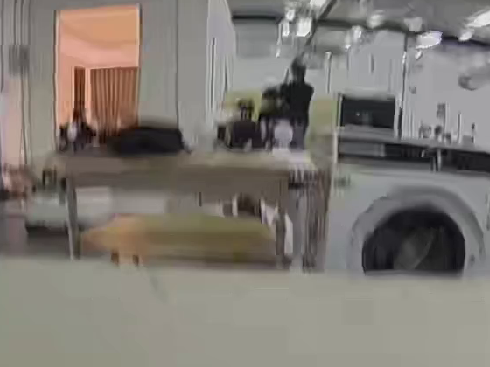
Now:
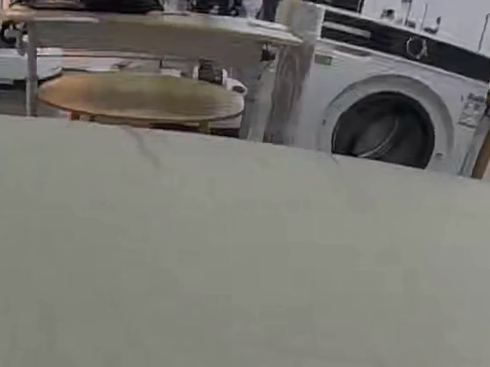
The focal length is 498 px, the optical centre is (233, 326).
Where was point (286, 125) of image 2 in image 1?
[316, 249]
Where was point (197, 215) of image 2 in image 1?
[197, 343]
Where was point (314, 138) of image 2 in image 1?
[344, 259]
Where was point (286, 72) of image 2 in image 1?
[314, 198]
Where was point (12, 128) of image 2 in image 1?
[40, 270]
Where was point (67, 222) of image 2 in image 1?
[69, 354]
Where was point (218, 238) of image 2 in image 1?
[213, 364]
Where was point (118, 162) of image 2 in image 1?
[131, 297]
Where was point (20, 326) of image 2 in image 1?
out of view
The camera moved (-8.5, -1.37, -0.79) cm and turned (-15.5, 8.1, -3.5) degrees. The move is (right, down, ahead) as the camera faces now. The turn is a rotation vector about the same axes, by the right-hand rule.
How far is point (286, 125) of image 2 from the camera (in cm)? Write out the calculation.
In image 1: (316, 249)
Lens distortion: too large to triangulate
Estimated depth ≈ 148.1 cm
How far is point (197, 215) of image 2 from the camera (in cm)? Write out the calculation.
In image 1: (197, 343)
Lens distortion: small
Without the rotation = (197, 343) rotated by (15.5, -8.1, 3.5) degrees = (126, 200)
Shift in x = 126 − 197 = -71 px
Pixels from centre = 126 − 233 = -107 px
Depth = (focal length × move right − pixels from centre × move ahead) / shift = (498 × (-8.5) − (-107) × (-0.79)) / (-71) = (-4233 − 84.53) / (-71) = -4317.53 / (-71) = 60.8 cm
